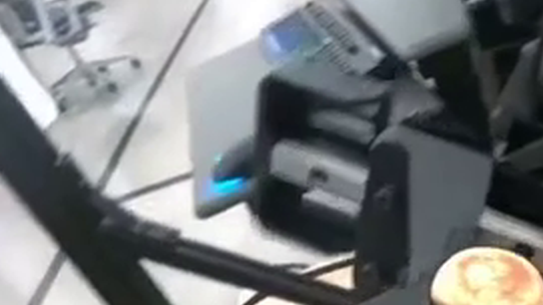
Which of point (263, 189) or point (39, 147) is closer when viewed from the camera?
point (263, 189)

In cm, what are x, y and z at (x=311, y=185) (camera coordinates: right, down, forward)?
(1.2, 1.0, 19.5)

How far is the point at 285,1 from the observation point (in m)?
4.48

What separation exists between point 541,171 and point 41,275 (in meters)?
3.07

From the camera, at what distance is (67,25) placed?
4554 millimetres

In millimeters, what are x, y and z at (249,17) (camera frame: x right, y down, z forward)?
(-119, -888, 4506)

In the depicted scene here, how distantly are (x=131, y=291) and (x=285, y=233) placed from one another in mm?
397

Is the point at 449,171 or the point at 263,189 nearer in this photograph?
the point at 449,171

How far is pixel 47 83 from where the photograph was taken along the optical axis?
4.72 m

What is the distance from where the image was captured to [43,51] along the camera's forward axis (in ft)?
16.11

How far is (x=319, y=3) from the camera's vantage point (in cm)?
127.6

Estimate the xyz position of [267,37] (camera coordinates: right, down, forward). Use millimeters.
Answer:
(-1, -213, 1260)

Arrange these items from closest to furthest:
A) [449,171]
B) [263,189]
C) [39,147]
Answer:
[449,171] → [263,189] → [39,147]

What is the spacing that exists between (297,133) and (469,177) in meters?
0.06

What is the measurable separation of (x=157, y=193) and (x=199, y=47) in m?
1.56

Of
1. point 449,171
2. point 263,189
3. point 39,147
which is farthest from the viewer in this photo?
point 39,147

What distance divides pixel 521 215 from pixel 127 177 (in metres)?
3.36

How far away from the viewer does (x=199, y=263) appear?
0.56m

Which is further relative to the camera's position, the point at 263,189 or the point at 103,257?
the point at 103,257

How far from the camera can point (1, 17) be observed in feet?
14.67

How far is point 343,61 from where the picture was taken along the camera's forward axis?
3.267 feet

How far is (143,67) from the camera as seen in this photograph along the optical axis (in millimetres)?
4623

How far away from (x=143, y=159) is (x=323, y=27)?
98.49 inches
